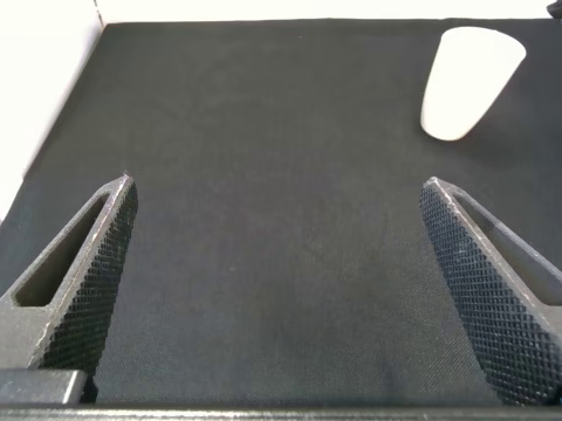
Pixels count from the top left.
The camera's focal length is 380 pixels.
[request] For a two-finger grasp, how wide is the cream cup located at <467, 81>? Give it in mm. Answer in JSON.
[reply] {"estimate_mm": 73}
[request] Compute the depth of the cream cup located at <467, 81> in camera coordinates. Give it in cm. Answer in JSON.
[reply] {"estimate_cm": 37.6}
